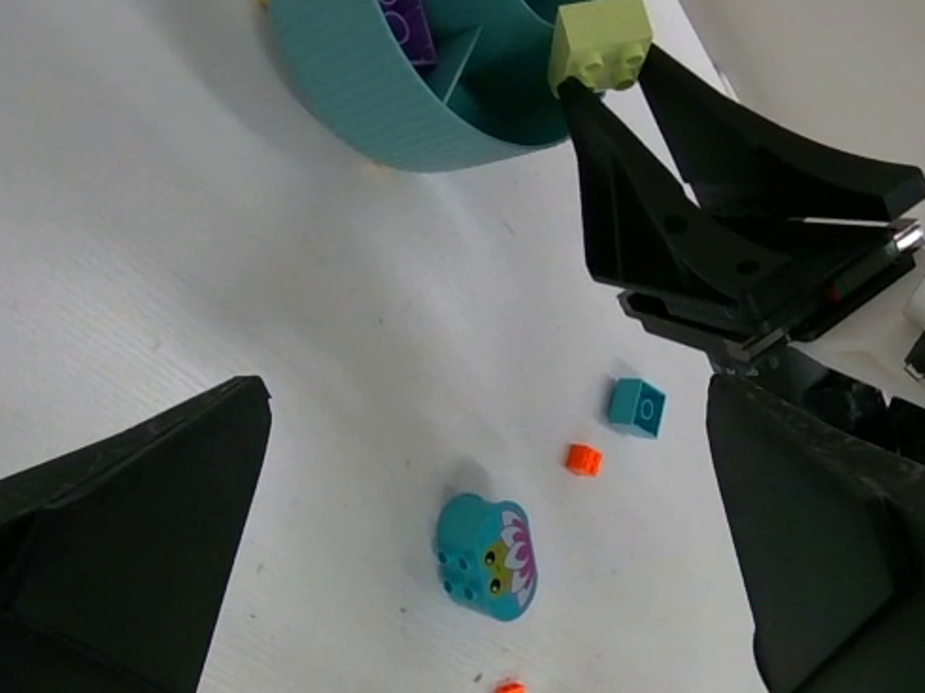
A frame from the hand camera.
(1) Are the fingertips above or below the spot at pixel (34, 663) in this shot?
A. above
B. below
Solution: A.
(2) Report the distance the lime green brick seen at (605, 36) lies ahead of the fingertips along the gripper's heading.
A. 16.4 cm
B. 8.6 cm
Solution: A.
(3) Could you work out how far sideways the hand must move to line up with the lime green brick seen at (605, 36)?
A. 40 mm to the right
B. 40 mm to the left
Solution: A.
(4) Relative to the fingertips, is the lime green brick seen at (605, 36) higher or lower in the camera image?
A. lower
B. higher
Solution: B.
